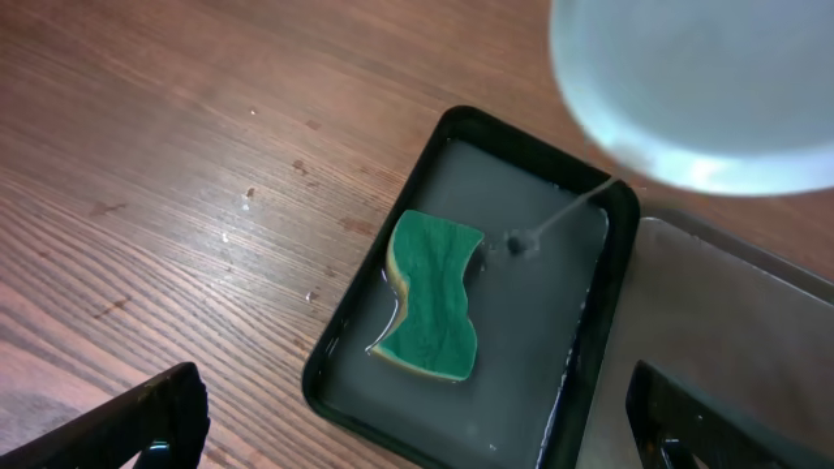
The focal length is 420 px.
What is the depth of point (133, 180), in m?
0.331
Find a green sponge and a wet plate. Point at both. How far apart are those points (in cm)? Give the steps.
Green sponge: at (430, 340), depth ≈ 29.4 cm
Wet plate: at (493, 180), depth ≈ 38.4 cm
Gap in the image plane ≈ 13.7 cm
Depth gap = 38.4 - 29.4 = 9.0 cm
Straight-line distance = √(gap in the image plane² + depth gap²) = √(13.7² + 9.0²) = 16.4 cm
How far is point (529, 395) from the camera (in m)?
0.320
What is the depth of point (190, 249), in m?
0.318
